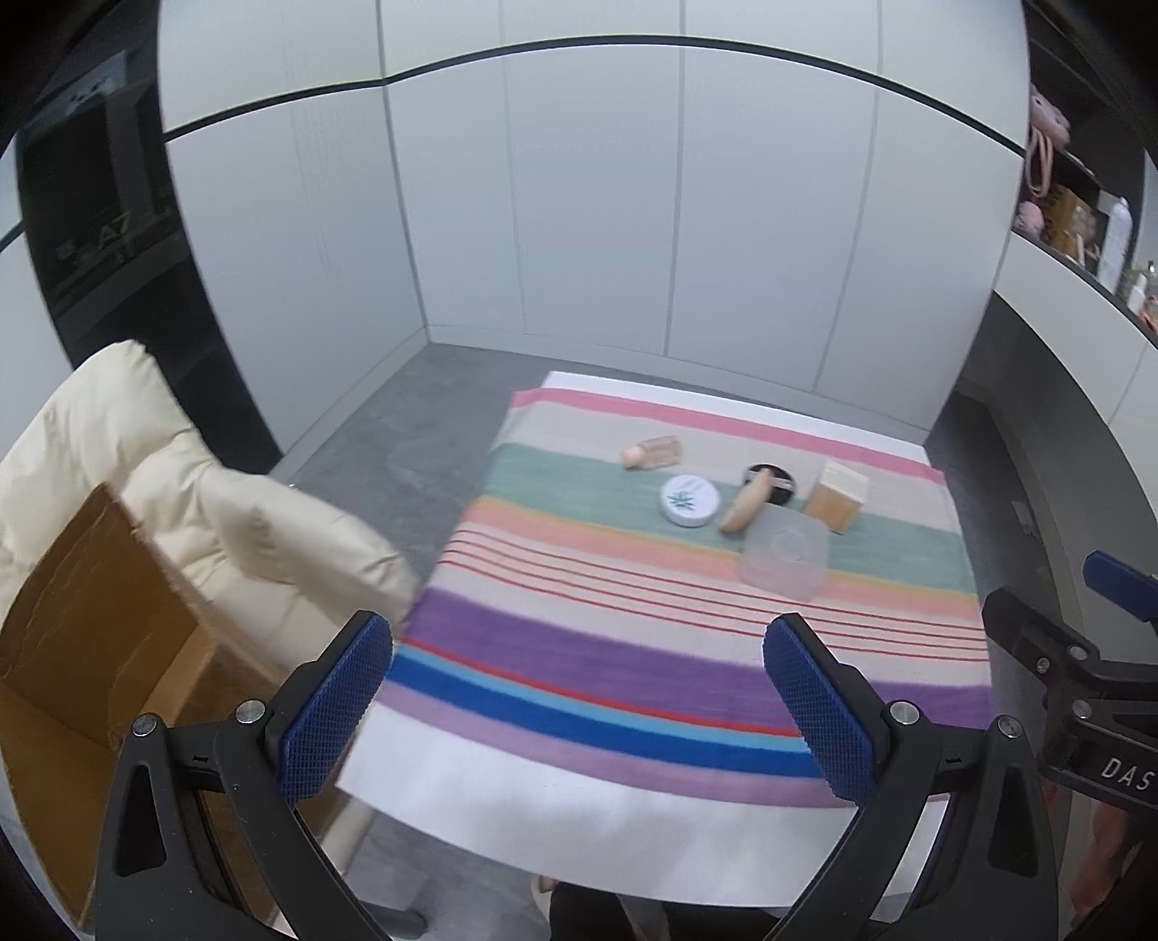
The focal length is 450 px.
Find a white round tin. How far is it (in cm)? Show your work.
Position in the image: (688, 499)
Endpoints: (658, 500), (721, 500)
Span in the image = 721 - 658 = 63 px
Physical span: about 6.1 cm
Depth = focal length * physical span / span in the image = 450 * 6.1 / 63 = 43.6 cm
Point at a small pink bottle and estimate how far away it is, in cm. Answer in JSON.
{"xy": [651, 452], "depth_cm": 44.7}
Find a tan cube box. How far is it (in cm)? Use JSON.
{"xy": [837, 496], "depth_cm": 36.5}
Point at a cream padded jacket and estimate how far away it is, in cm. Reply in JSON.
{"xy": [216, 499], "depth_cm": 36.9}
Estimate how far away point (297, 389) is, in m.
1.050
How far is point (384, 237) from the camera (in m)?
1.160
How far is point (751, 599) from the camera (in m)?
0.350
